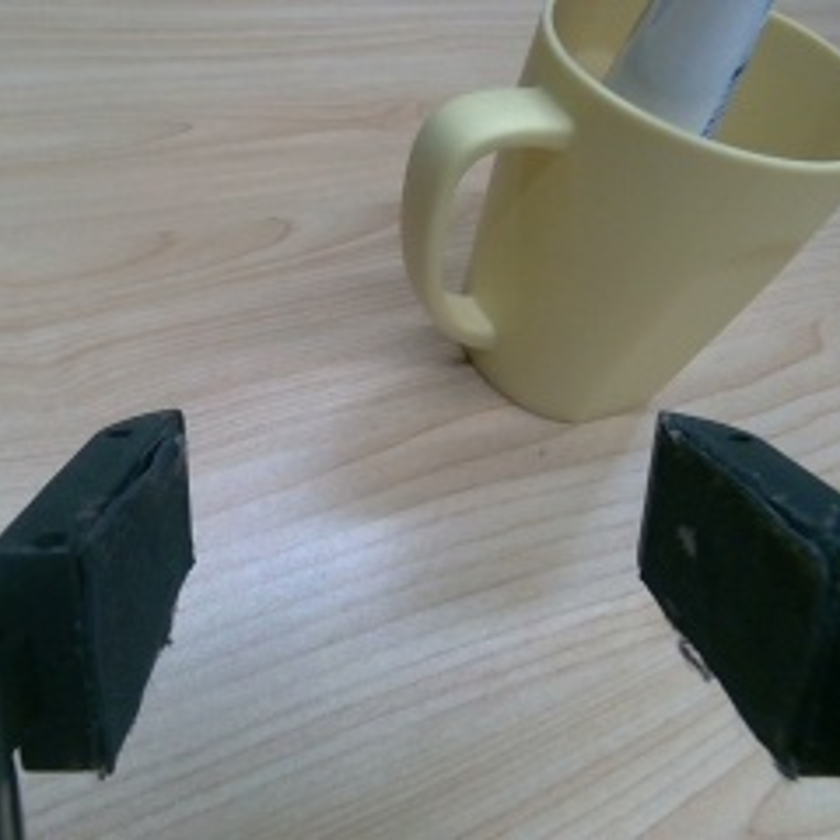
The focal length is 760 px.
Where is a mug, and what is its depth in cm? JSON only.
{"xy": [649, 218], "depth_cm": 17.0}
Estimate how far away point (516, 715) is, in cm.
18.0
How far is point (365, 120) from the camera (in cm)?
31.9
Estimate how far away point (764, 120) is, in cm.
21.4
